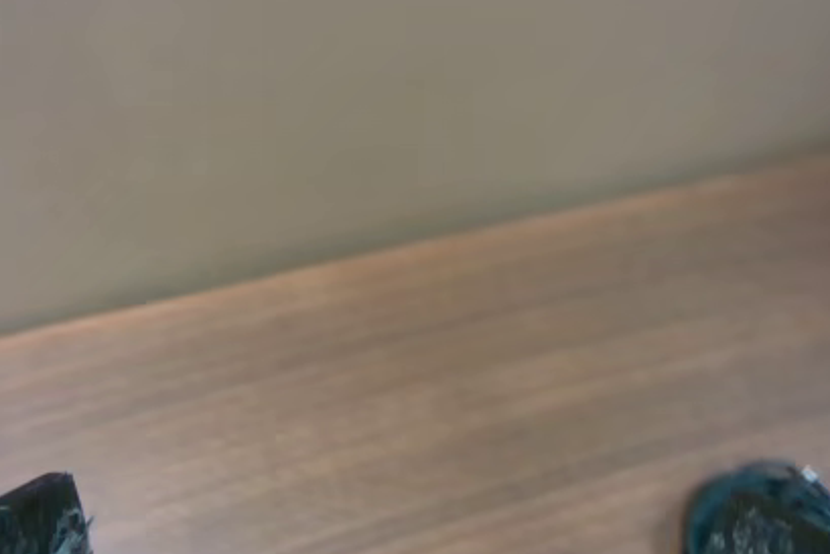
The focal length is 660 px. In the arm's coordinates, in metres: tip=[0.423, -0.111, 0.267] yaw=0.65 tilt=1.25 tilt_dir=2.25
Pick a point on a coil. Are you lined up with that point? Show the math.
Coil: at (802, 483)
Where the gripper would land, going straight down: below the picture
Gap right in the picture ≈ 0.204 m
Gap up in the picture ≈ 0.140 m
Picture right, in the arm's axes = (cos(yaw), sin(yaw)) = (cos(0.65), sin(0.65)) = (0.796, 0.605)
Picture up, in the arm's axes = (-sin(yaw), cos(yaw)) = (-0.605, 0.796)
Move = gap right × picture right + gap up × picture up = 0.204 × (0.796, 0.605) + 0.140 × (-0.605, 0.796) = (0.078, 0.235) m
New position = tip + move = (0.423, -0.111) + (0.078, 0.235) = (0.501, 0.124) m
Distance to move = √(0.078² + 0.235²) = 0.248 m
Lined up (within 0.02 m)? 0.248 ≥ 0.02, so no
